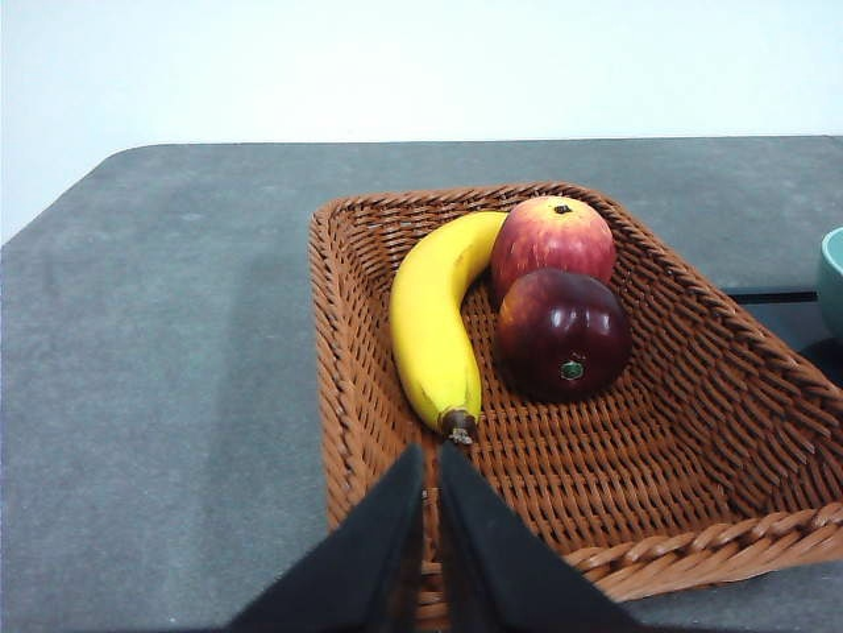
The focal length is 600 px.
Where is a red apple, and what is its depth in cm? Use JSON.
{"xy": [553, 238], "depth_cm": 31.8}
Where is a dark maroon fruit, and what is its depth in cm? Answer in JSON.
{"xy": [565, 334], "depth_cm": 27.0}
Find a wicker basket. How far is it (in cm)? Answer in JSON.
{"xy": [738, 397], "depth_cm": 25.8}
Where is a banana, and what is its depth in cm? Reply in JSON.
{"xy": [434, 318], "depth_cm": 29.2}
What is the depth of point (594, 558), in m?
0.168
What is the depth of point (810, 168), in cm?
63.0
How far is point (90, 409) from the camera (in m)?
0.304
